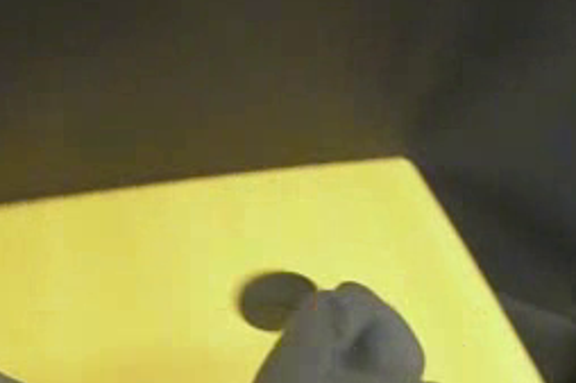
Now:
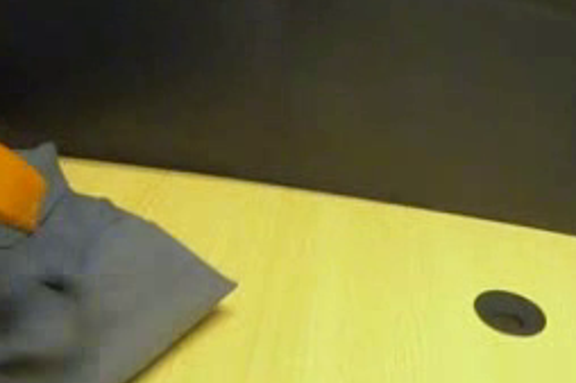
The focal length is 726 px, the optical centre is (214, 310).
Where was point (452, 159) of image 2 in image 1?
[166, 136]
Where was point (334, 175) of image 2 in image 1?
[42, 187]
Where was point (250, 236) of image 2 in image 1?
out of view
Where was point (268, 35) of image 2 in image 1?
out of view
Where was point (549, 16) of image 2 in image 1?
out of view
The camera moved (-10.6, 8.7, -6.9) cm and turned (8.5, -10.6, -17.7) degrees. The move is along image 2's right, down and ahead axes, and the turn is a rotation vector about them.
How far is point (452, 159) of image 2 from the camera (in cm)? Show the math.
In image 1: (166, 136)
Lens distortion: too large to triangulate
Estimated depth ≈ 56.1 cm
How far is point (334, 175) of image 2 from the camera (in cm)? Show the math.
In image 1: (42, 187)
Lens distortion: too large to triangulate
Estimated depth ≈ 60.3 cm
